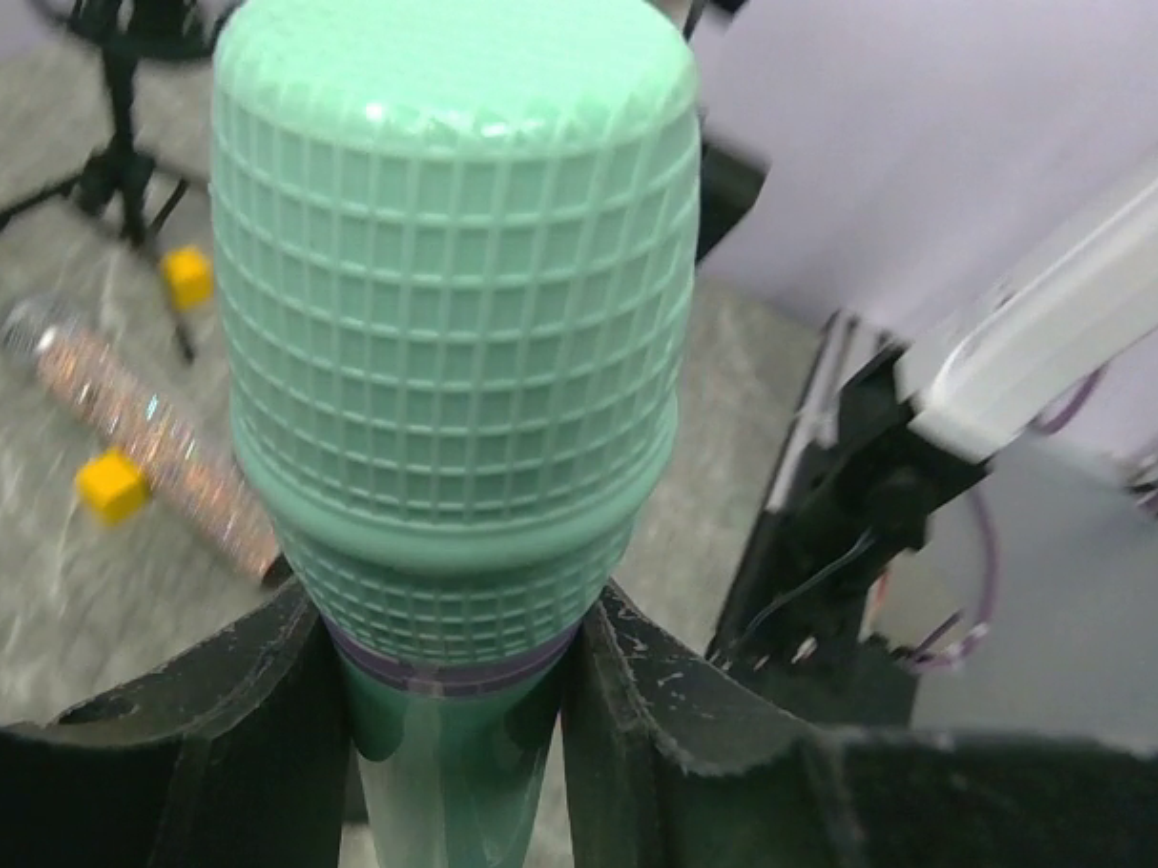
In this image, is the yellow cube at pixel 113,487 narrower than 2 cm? nope
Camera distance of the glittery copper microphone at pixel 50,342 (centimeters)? ~45.8 cm
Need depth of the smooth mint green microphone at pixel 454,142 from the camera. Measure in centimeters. ~5.2 cm
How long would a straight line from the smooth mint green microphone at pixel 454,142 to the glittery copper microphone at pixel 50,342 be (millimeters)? ~479 mm
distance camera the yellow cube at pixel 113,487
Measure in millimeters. ~430 mm
